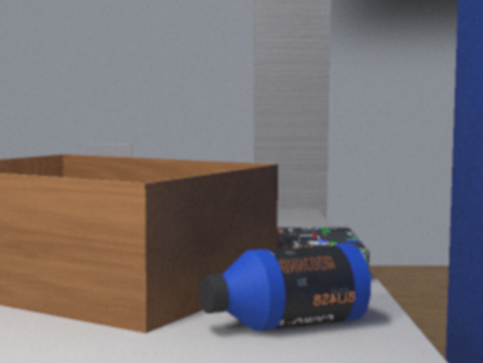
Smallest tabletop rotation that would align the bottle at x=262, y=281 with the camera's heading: 66°
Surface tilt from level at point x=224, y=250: 90°
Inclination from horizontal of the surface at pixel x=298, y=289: 80°
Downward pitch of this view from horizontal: 6°
